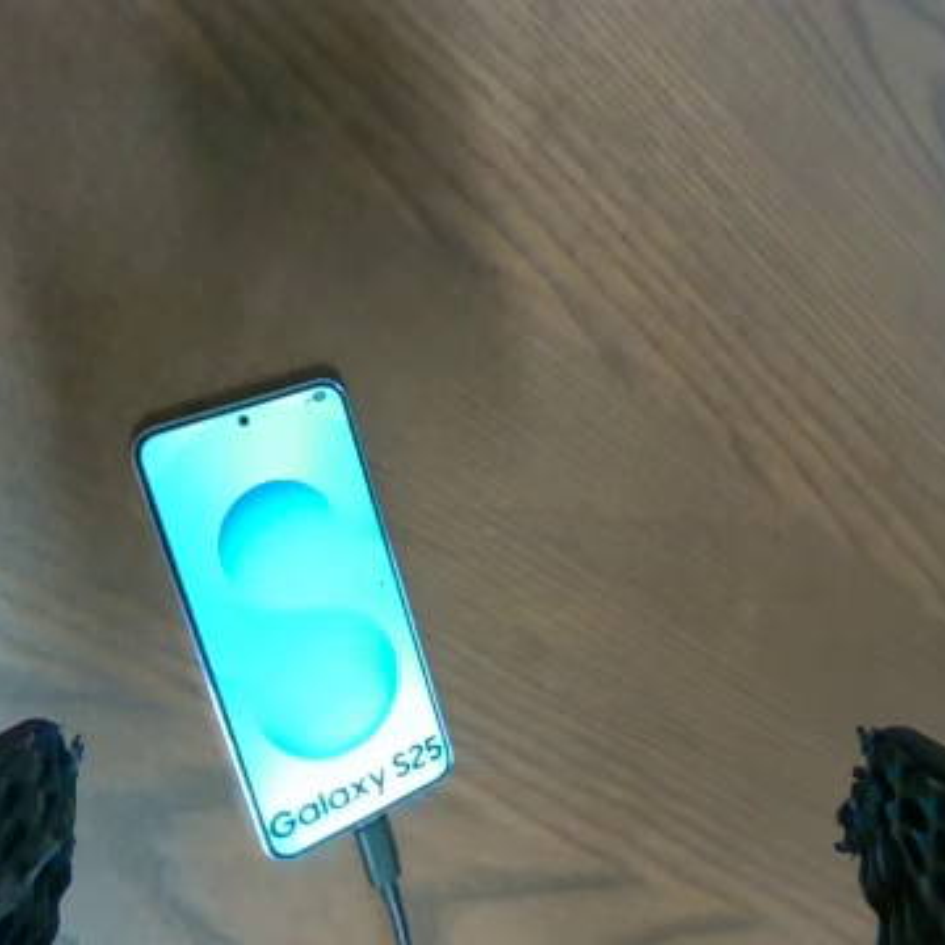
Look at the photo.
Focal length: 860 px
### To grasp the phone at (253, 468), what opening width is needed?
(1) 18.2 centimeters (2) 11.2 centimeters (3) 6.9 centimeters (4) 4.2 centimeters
3

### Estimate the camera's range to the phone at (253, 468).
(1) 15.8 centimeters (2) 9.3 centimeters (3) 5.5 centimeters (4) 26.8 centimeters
4

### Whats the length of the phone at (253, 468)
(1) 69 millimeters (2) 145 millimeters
2

